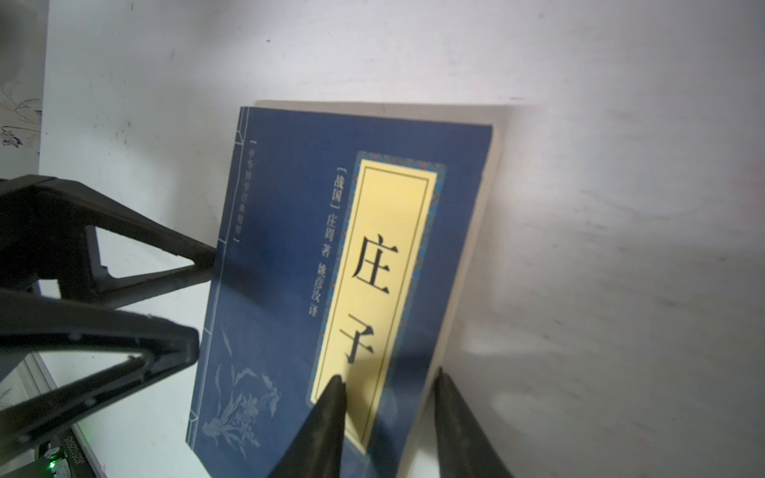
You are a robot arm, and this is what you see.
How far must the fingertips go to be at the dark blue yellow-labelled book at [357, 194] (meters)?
0.07
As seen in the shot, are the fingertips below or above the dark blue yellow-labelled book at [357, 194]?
below
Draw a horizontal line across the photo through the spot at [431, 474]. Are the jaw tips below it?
no
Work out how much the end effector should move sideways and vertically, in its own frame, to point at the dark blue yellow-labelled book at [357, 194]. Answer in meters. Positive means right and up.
(-0.01, 0.06)
